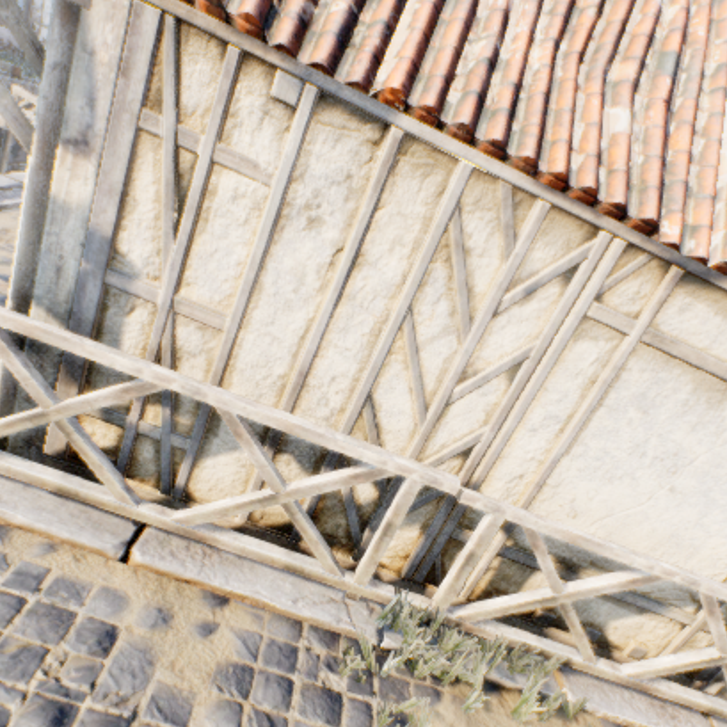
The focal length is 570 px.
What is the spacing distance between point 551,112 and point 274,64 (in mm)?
1492

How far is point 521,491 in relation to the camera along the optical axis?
153 inches

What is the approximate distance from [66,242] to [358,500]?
2.39 metres

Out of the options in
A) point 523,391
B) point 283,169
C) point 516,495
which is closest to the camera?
point 283,169

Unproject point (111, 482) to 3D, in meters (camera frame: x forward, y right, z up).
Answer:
(3.55, -1.59, -0.77)

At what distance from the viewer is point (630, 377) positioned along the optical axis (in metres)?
3.59

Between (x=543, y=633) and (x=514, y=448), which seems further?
(x=543, y=633)

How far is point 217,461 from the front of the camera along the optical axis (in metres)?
3.85

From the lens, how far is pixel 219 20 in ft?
9.80

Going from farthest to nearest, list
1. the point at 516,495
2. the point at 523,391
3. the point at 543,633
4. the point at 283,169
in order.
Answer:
the point at 543,633, the point at 516,495, the point at 523,391, the point at 283,169

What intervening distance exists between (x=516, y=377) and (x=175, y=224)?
7.25 ft

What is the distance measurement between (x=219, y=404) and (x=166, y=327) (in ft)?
1.97

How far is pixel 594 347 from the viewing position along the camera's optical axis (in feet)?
11.6

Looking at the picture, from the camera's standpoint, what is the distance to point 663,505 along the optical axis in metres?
3.89

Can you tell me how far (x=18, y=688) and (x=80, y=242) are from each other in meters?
2.35

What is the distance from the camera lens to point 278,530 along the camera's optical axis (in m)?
4.03

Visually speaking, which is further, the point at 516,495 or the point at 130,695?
the point at 516,495

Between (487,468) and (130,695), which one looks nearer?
(130,695)

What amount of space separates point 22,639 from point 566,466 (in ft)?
11.0

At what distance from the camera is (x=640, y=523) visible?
3942 mm

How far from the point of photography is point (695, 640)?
429cm

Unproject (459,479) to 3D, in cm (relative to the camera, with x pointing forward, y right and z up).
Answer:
(382, 66, -81)

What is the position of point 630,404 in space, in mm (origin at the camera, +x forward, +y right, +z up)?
(3647, 1732, -282)
